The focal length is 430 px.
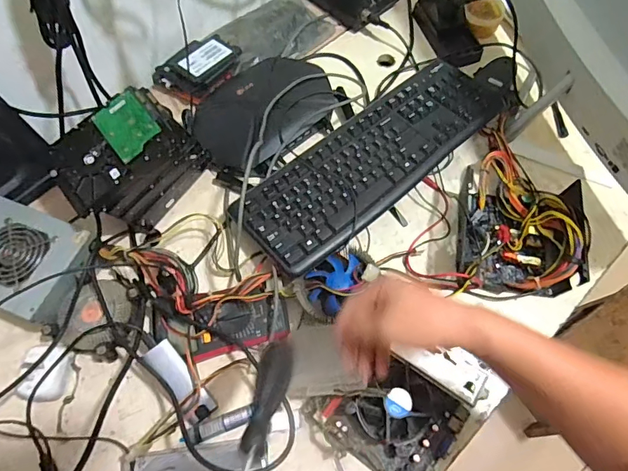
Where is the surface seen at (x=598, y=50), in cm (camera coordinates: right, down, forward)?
(35.9, -23.3, 52.2)

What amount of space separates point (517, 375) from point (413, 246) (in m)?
0.31

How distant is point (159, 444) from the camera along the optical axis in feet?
1.76

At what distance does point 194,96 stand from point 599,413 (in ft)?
2.12

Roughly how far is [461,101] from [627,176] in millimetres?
254

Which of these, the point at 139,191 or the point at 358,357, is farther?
the point at 139,191

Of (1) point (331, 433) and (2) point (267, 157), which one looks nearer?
(1) point (331, 433)

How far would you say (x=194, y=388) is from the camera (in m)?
0.54

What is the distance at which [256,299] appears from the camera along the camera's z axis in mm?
570

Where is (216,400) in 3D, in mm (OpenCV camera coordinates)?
(-122, 209, 560)

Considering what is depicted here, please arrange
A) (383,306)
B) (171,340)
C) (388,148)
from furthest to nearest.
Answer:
(388,148) > (171,340) > (383,306)

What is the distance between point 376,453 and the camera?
1.717 feet

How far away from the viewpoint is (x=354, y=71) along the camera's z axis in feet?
2.44

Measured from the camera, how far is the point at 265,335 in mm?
566

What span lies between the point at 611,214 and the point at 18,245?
2.741ft

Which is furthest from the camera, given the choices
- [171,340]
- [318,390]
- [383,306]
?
[171,340]

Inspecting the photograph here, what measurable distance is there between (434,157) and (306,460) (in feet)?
1.44

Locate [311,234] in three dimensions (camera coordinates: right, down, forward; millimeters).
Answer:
(-2, -1, 575)

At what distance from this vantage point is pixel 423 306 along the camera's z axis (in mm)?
355

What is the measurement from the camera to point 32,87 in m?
0.60

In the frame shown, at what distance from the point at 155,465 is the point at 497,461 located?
0.97 m

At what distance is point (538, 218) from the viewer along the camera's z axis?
58.0cm

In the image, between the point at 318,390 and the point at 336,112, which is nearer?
the point at 318,390
